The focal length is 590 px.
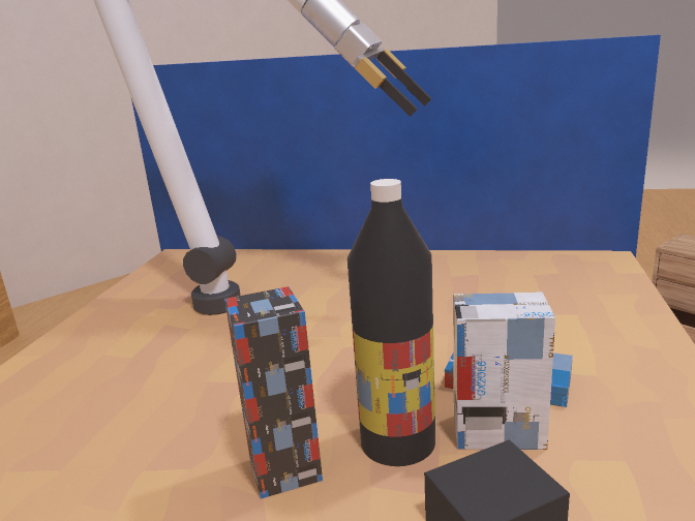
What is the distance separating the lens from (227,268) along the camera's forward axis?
3.484 feet

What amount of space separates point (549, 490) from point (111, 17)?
35.22 inches

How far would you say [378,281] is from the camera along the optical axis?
574 millimetres

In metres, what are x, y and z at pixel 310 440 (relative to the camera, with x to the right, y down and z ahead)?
(-0.038, 0.189, 0.617)

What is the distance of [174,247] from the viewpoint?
4.644 feet

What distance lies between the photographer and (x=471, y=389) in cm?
63.9

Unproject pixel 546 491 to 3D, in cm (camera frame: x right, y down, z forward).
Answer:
(17.7, 20.6, 51.9)

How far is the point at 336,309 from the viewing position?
103.9 cm

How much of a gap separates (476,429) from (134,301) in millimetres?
740

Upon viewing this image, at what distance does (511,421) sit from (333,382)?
0.26 meters

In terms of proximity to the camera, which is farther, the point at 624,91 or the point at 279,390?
the point at 624,91

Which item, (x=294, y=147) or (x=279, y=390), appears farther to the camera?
(x=294, y=147)

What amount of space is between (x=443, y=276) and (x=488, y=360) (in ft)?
1.73

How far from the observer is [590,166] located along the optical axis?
1156 mm

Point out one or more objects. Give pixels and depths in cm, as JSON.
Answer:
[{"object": "box", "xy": [275, 389], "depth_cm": 58.4}, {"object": "bottle", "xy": [393, 332], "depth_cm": 59.1}]

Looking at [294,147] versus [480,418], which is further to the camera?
[294,147]

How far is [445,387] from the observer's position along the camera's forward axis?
78.7 centimetres

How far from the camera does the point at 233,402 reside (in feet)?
2.60
